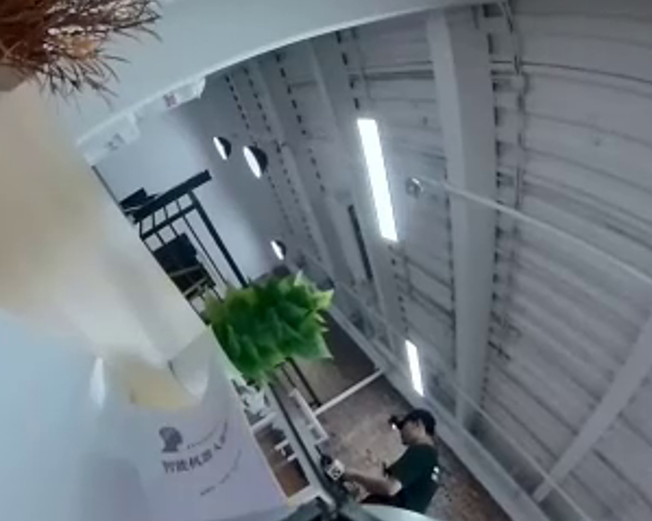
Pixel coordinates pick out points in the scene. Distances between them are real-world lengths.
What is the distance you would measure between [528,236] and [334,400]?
3.182 metres

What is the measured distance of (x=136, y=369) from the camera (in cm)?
38.7

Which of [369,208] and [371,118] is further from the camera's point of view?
[369,208]

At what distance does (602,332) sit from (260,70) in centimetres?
518.2

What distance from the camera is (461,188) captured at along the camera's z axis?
2.325 m

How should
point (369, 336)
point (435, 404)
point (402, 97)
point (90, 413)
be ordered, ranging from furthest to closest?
point (369, 336) → point (435, 404) → point (402, 97) → point (90, 413)

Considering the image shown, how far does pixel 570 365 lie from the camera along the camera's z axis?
2354 millimetres

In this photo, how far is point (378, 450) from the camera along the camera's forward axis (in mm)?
3863

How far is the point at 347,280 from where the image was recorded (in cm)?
504.3

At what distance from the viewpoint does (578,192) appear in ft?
6.033

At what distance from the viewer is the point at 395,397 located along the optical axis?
4324mm

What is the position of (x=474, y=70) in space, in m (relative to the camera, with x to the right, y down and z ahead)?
(0.910, -1.247, 1.953)

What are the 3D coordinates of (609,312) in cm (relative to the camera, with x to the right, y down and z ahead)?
(200.6, 26.5, 188.3)

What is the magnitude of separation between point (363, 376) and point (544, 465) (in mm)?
2682

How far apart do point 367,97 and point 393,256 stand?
6.690 ft

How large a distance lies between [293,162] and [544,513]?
6.027 meters

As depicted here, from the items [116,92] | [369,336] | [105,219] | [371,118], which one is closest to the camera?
[105,219]

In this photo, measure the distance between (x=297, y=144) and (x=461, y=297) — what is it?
3398 millimetres

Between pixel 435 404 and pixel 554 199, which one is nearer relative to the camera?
pixel 554 199

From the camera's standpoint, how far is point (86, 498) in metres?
0.143

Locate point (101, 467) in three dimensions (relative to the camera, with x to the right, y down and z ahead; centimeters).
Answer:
(-16.2, 13.6, 17.6)

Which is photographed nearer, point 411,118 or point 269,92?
point 411,118

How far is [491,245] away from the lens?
2670 millimetres
